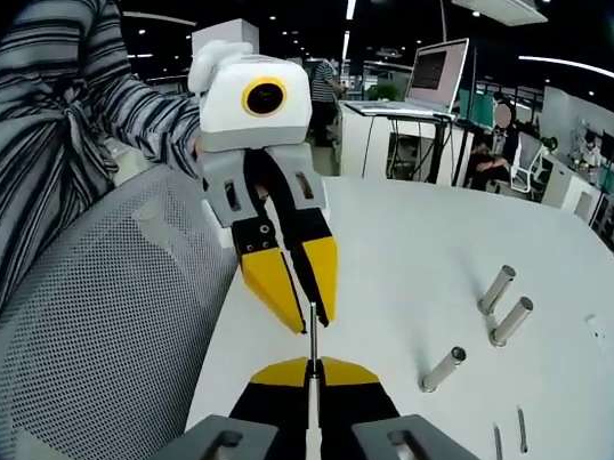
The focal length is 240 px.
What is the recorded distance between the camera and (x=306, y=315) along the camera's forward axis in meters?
0.240

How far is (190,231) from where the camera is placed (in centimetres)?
27.5

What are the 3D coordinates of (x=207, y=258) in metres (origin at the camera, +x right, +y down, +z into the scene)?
(-0.127, 0.035, 0.287)

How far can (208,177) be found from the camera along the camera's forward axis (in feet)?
0.470

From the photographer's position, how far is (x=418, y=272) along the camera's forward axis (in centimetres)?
28.9

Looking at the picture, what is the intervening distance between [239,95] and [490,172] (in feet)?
7.906

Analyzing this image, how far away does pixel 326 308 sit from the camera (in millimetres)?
121

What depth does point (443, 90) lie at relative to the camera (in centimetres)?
50.9

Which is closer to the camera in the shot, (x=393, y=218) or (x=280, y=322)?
(x=280, y=322)

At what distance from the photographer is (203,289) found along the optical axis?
0.877 feet

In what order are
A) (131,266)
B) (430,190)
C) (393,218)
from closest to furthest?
(131,266)
(393,218)
(430,190)

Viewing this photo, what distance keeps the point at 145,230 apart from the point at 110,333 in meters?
0.118

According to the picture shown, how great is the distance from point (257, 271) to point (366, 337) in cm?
15.4

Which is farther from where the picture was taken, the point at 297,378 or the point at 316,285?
the point at 316,285

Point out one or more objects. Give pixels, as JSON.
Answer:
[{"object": "cotter pin", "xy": [312, 338]}]

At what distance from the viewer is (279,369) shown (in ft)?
0.298

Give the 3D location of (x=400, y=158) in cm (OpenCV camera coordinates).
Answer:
(99.3, -78.6, 238.1)

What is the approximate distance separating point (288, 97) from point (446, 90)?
0.609m
